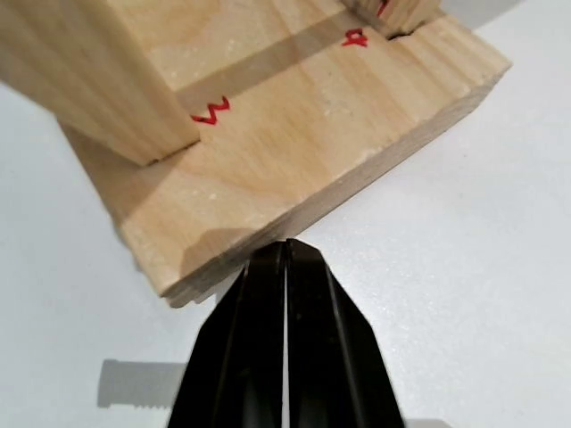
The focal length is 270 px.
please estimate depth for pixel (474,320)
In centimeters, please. 9.9 centimeters
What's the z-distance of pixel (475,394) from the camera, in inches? 3.6 inches
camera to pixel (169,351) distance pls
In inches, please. 4.0 inches
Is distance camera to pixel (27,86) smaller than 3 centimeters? no
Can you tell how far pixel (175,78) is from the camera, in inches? 3.8 inches
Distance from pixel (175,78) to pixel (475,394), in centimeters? 15.1 centimeters
